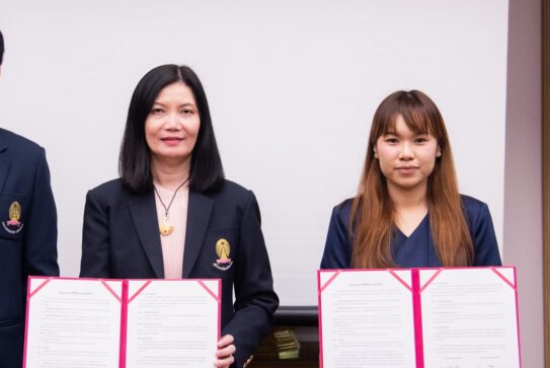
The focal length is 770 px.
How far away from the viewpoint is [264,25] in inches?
109

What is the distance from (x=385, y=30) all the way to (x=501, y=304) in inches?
57.7

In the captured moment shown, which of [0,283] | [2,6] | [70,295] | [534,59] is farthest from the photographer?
[534,59]

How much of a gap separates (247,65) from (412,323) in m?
1.43

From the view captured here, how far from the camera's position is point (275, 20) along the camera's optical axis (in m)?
2.78

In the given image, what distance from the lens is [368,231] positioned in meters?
1.76

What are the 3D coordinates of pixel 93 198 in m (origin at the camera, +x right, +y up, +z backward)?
(-0.43, -0.03, -1.78)

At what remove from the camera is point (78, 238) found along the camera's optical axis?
2752 mm

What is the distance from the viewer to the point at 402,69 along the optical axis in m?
2.81

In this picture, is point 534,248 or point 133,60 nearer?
point 133,60

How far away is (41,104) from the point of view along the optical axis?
2.70 meters

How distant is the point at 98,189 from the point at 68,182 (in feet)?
3.17

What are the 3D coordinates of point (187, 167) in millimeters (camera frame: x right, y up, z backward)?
(-212, 39, -1852)

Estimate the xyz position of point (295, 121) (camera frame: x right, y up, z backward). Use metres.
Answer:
(0.07, 0.22, -2.78)

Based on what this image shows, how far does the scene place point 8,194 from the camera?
6.04 ft

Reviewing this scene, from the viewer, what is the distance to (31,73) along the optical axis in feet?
8.85

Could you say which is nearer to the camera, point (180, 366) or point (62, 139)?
point (180, 366)

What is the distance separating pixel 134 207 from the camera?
5.81ft

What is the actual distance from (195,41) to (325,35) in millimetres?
466

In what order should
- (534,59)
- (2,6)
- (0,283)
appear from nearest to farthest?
(0,283)
(2,6)
(534,59)

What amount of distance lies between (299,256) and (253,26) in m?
0.85

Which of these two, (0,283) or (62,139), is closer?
(0,283)

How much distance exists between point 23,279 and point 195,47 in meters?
1.21
